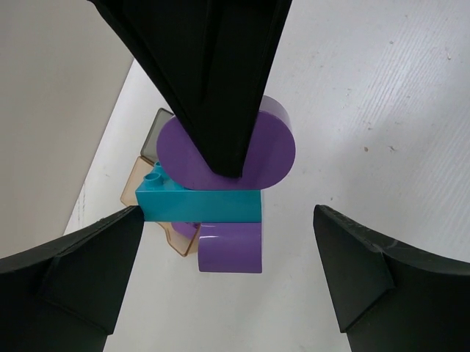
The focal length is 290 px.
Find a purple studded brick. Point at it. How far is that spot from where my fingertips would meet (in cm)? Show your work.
Where the fingertips would meet: at (225, 211), depth ≈ 14.9 cm
Purple studded brick: at (230, 246), depth ≈ 13.9 cm
Ahead = object depth - fingertip depth = 13.9 - 14.9 = -1.0 cm
Right of the fingertips ≈ 0.3 cm
Down from the fingertips ≈ 1.6 cm
Straight-line distance = √(ahead² + right² + down²) = √((-1.0)² + 0.3² + 1.6²) = 1.9 cm
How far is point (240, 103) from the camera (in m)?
0.108
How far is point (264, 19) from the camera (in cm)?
9.2
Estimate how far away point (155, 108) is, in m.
0.525
